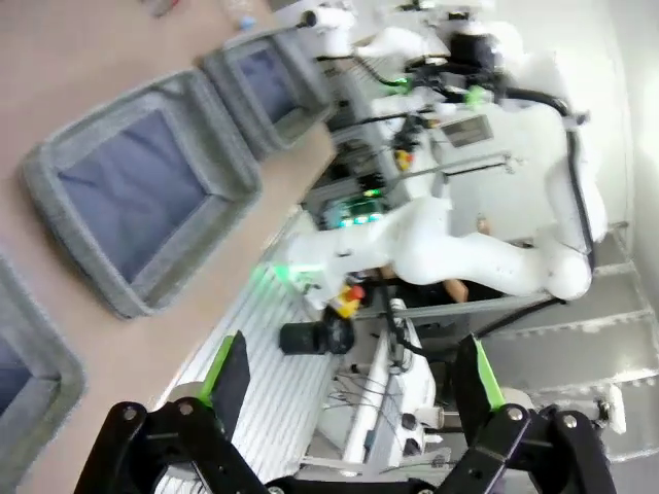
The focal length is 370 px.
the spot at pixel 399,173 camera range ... 1.93 m.
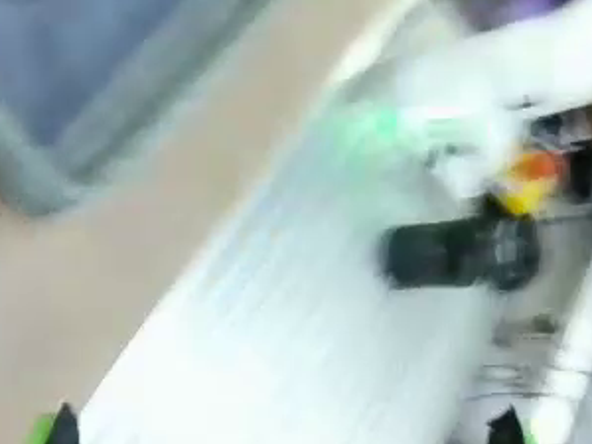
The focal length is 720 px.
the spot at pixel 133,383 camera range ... 0.63 m.
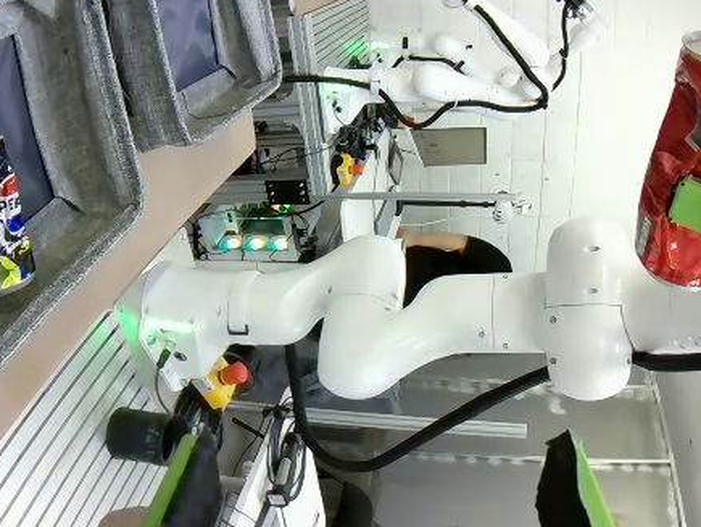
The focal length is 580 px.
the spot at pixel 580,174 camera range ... 3.64 m.
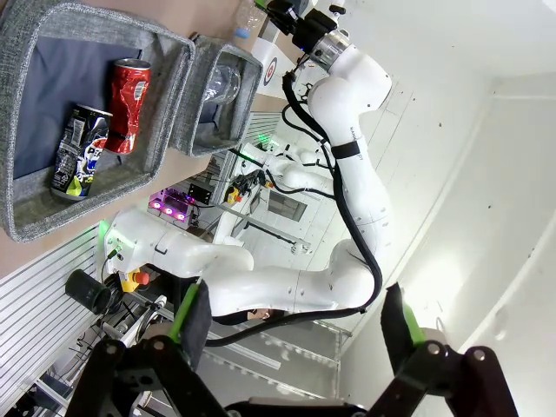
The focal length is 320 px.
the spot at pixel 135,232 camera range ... 0.77 m.
